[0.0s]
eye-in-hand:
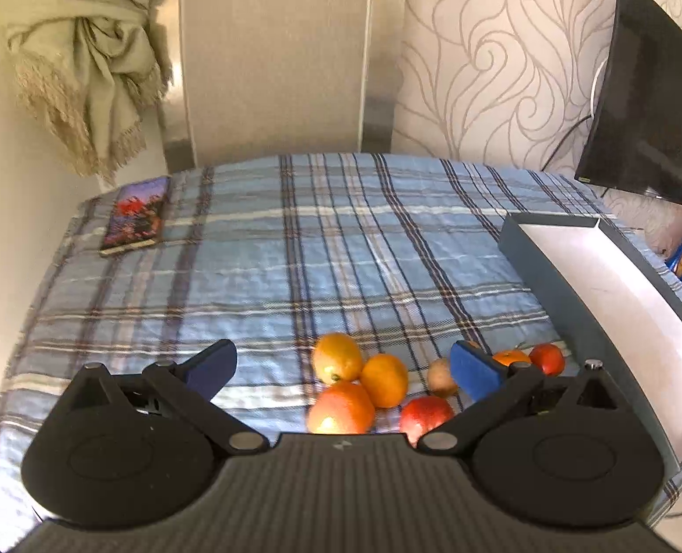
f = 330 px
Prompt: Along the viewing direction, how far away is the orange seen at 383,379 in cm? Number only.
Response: 18.4

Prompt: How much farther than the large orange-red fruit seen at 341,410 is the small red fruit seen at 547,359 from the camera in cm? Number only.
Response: 3.3

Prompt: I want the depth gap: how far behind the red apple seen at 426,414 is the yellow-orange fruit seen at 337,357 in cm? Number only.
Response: 2.9

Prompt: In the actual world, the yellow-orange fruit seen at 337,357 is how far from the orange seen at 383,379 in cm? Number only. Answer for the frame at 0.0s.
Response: 3.0

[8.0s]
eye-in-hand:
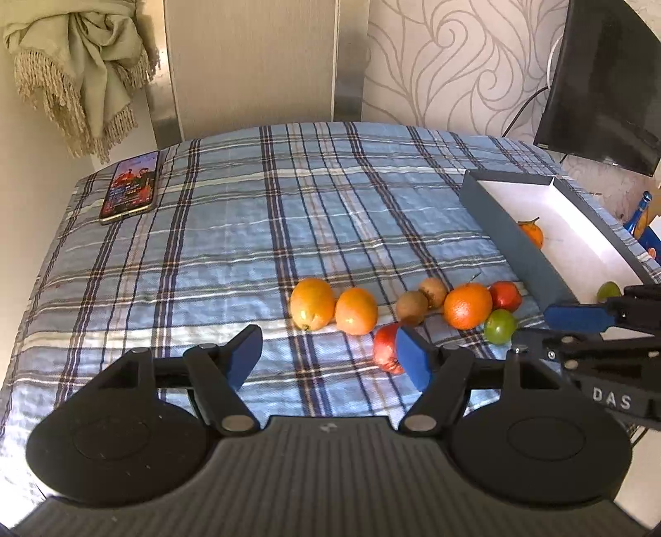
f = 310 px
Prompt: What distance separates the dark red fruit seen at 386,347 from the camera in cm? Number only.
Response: 18.0

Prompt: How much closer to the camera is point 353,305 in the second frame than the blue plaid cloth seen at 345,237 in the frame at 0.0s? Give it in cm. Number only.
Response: 12.1

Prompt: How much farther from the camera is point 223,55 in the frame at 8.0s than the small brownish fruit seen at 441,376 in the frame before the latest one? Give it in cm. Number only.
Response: 21.6

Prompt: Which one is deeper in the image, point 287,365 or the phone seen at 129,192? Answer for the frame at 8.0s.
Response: phone seen at 129,192

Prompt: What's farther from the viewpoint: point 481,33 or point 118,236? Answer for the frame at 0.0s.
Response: point 481,33

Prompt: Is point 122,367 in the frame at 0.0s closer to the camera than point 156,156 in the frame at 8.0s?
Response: Yep.

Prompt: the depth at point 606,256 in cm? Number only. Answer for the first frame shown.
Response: 31.8

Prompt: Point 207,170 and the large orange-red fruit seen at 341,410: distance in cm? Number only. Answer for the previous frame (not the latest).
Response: 36.9

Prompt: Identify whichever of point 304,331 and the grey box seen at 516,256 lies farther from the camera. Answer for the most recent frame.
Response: grey box seen at 516,256

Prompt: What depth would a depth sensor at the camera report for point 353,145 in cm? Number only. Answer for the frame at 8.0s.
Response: 42.0

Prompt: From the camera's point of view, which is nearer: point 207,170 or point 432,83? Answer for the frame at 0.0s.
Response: point 207,170

